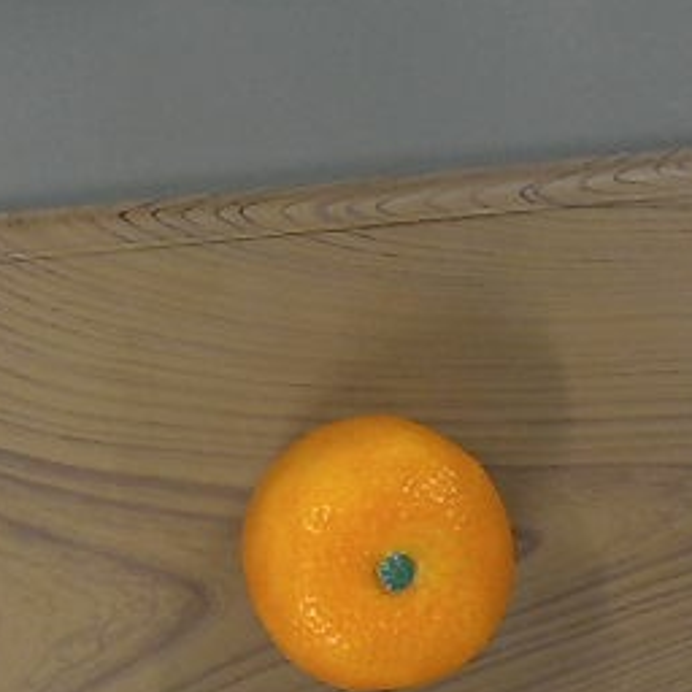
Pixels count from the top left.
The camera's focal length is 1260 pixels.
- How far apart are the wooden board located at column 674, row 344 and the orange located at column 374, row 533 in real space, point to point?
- about 11.6cm
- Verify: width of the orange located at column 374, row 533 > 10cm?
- no
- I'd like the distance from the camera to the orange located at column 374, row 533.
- about 30.5cm
